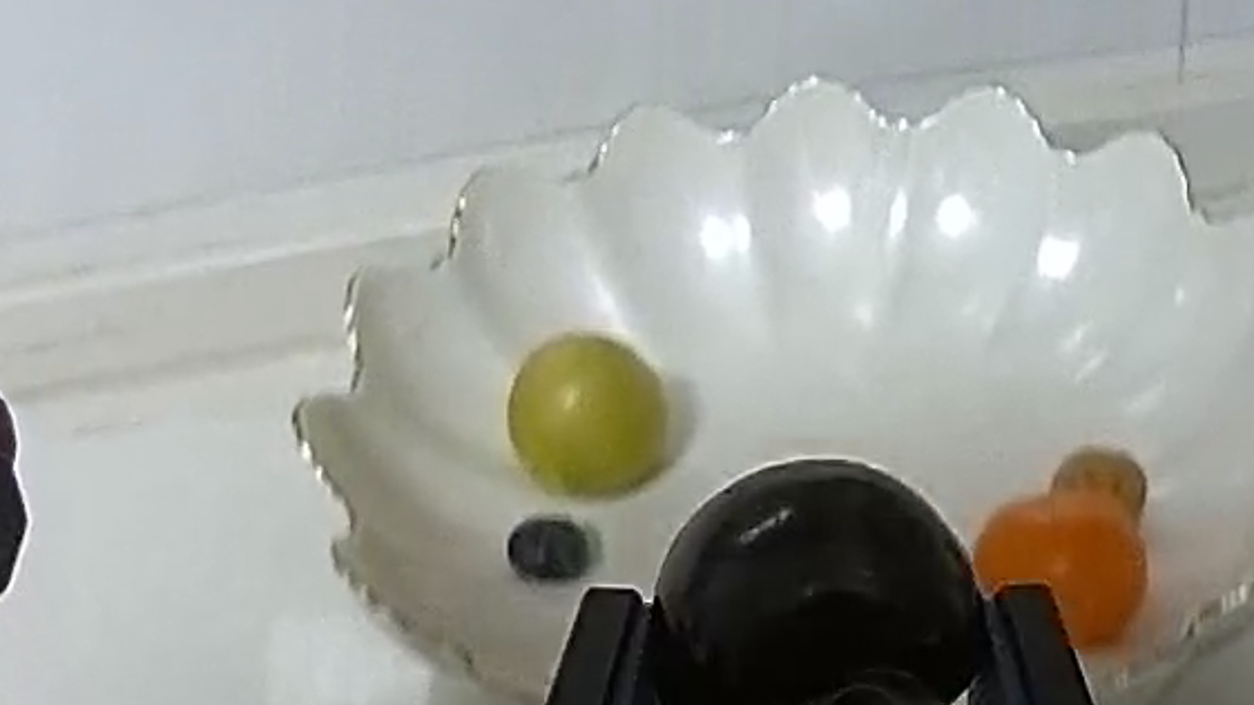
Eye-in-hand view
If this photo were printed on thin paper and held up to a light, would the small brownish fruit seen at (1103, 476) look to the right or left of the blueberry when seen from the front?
right
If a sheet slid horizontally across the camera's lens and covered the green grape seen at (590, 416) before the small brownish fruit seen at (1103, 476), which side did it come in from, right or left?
left
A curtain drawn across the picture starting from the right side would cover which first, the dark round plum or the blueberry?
the dark round plum
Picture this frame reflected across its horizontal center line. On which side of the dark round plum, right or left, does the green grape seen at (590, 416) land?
left
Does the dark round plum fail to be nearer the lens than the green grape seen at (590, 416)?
no
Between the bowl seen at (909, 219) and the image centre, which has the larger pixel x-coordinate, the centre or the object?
the object
